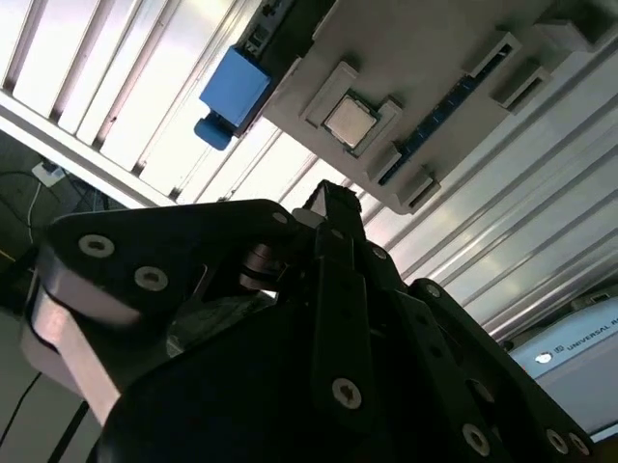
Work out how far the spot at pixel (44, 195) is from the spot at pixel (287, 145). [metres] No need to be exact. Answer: 1.31 metres
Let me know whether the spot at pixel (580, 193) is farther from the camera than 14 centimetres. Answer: Yes
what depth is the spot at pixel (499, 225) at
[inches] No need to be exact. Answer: 15 inches
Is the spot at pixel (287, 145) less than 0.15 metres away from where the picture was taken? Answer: No
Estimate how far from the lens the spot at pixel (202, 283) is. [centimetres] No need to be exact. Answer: 10 centimetres
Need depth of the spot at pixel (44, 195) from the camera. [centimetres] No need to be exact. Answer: 131 centimetres
